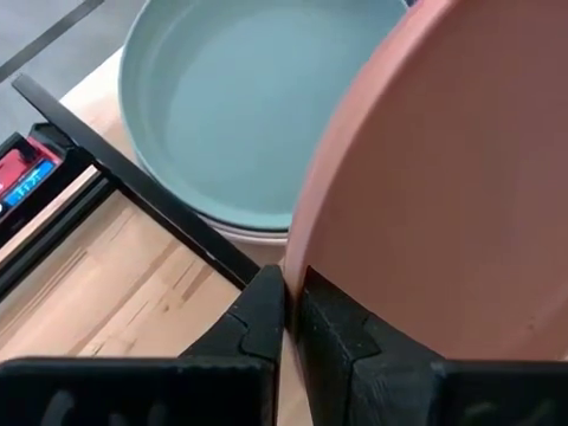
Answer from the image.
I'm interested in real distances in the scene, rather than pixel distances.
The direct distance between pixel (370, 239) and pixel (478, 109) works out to 4.6 centimetres.
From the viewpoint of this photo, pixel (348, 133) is 8.3 centimetres away.
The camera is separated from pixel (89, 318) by 34.8 centimetres.
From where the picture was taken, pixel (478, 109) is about 10.8 centimetres away.
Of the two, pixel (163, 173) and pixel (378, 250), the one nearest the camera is pixel (378, 250).
